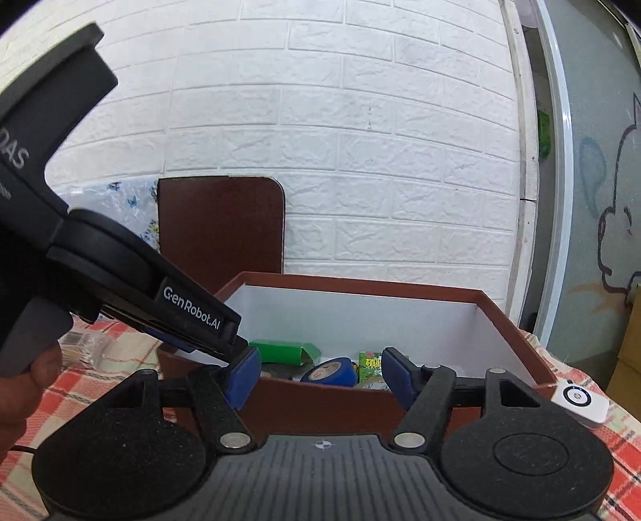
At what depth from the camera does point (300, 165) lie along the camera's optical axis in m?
0.454

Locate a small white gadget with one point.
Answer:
(578, 400)

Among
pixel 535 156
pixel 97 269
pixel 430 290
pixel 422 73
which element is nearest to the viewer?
pixel 97 269

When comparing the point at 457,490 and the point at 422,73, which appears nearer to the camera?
the point at 457,490

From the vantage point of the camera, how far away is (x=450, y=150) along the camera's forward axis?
47.6 cm

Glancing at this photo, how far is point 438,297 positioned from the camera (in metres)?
0.323

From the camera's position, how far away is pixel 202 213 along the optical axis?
0.430 meters

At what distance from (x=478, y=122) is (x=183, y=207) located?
0.564 meters

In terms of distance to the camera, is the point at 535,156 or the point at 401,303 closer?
the point at 401,303

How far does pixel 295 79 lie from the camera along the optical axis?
414mm

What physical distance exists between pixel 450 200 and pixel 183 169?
0.471 meters

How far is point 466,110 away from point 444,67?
0.097 m

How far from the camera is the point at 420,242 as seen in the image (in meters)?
0.513

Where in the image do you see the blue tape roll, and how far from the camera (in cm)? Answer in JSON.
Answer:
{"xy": [330, 372], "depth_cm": 28.2}

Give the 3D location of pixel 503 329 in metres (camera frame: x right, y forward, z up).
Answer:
(0.171, 0.247, -0.047)

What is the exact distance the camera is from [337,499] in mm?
40

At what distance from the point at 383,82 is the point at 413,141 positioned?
0.401 feet

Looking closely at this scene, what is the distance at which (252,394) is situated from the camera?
0.550ft

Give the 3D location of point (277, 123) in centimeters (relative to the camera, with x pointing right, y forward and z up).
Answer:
(-7.7, 43.1, 25.6)
